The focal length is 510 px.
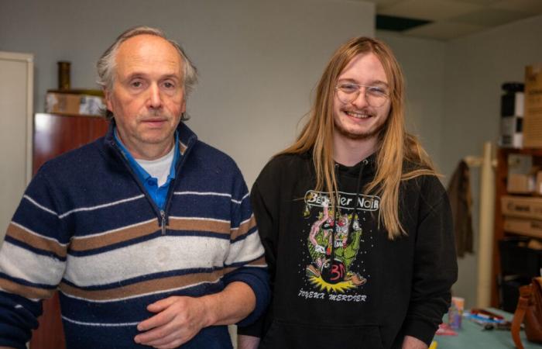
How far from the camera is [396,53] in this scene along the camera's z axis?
17.6 ft

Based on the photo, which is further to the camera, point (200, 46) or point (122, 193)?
point (200, 46)

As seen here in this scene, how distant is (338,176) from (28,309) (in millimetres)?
899

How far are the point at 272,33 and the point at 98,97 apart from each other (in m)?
1.55

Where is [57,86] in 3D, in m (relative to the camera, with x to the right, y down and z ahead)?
(-1.45, -0.60, 3.49)

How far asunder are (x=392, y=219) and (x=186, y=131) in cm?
63

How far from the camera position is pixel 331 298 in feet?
4.77

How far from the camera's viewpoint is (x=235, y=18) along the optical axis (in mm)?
3947

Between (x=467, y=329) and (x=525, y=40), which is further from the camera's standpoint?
(x=525, y=40)

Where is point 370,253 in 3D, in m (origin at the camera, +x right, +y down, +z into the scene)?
(0.29, 0.23, 1.47)

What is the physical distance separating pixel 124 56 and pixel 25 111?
2.06m

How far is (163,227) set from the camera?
114 centimetres

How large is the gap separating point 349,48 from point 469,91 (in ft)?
13.3

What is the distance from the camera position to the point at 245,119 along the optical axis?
4043 millimetres

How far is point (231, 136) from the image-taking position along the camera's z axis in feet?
13.1

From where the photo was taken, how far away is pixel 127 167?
1153 mm

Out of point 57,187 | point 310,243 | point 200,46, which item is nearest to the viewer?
point 57,187

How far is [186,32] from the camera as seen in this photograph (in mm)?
3809

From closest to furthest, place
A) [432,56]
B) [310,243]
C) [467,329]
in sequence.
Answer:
[310,243], [467,329], [432,56]

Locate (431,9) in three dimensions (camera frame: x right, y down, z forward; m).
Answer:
(1.34, -1.38, 4.29)

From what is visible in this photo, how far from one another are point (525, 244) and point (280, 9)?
2.64 meters

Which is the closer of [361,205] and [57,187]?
[57,187]

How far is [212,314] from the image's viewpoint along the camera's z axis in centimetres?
115
